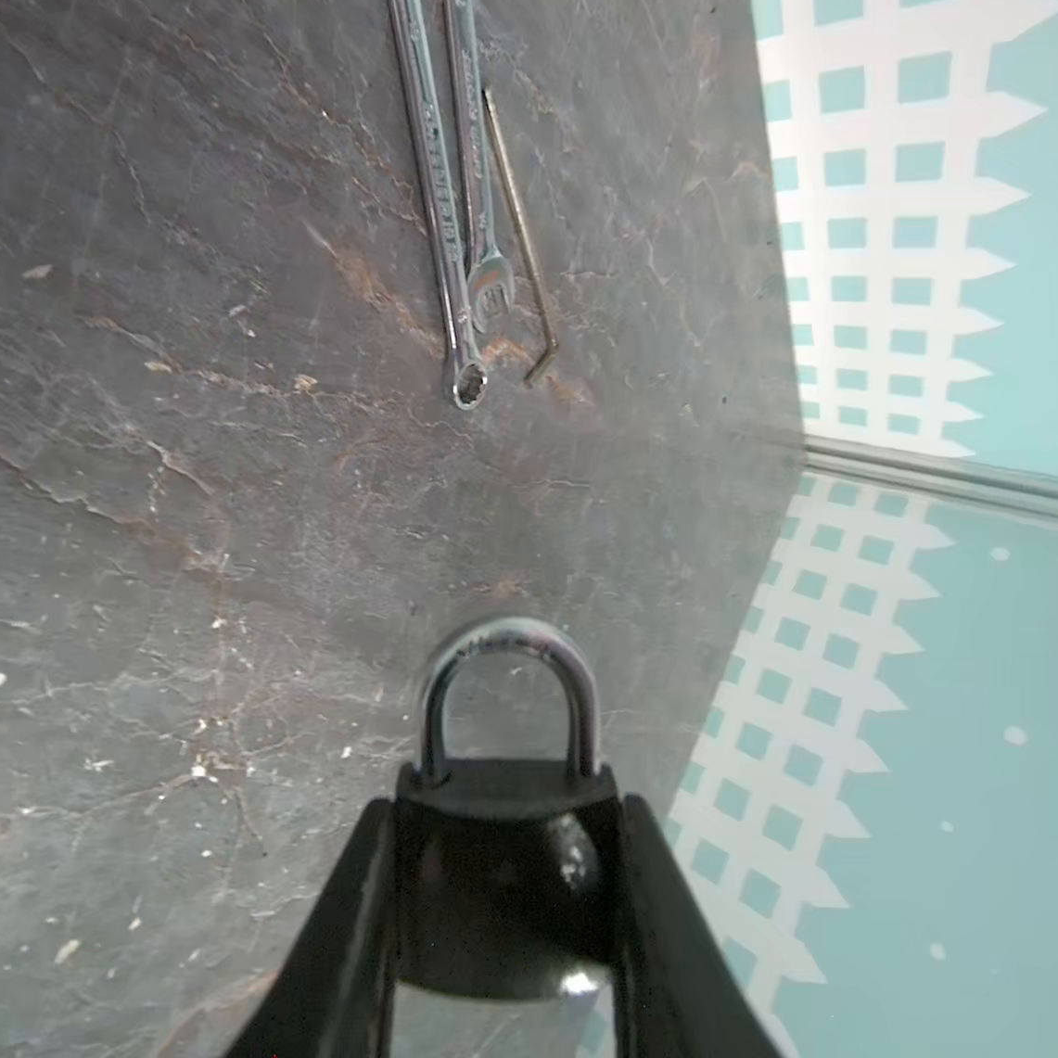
Q1. Please work out how wide the dark padlock located at (506, 828) is.
A1. 32 millimetres

Q2. What's the depth of the dark padlock located at (506, 828) in this frame?
A2. 83 millimetres

